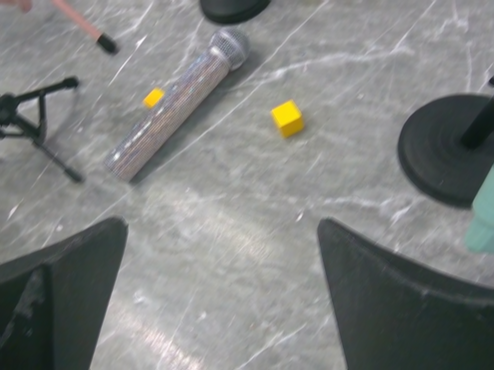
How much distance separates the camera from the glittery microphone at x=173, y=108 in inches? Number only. 15.3
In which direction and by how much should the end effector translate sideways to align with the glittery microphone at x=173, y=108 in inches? 2.5 to the left
